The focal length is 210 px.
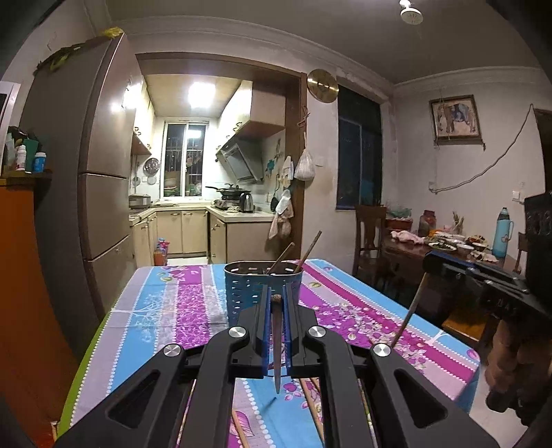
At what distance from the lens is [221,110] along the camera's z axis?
114.01 inches

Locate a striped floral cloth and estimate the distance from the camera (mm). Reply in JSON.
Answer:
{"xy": [345, 310], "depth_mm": 514}

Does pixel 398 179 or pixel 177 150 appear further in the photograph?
pixel 177 150

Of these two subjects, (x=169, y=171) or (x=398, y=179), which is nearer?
(x=398, y=179)

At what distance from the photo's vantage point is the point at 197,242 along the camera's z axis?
10.227ft

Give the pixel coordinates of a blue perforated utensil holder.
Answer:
[263,288]

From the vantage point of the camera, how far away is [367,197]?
2.240 metres

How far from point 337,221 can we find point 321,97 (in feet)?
3.933

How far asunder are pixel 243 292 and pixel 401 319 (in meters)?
0.412

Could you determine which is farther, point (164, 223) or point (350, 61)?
point (164, 223)

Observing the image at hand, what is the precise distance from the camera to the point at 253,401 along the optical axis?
0.242 m

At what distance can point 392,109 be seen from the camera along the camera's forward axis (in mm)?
2050

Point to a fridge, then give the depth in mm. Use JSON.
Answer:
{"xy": [104, 172], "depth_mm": 707}

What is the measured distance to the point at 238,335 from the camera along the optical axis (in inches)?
3.10

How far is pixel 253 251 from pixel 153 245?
4.593ft

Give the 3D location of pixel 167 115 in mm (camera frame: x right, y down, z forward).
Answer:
(-1820, -2009, 2837)

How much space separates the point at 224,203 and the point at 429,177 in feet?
7.748

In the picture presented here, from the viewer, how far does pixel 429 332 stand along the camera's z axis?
377 mm

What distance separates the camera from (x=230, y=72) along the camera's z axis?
141.3 centimetres

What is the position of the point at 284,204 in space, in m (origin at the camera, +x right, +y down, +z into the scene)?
(0.076, -0.257, 1.780)

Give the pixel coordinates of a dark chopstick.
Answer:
(277,345)
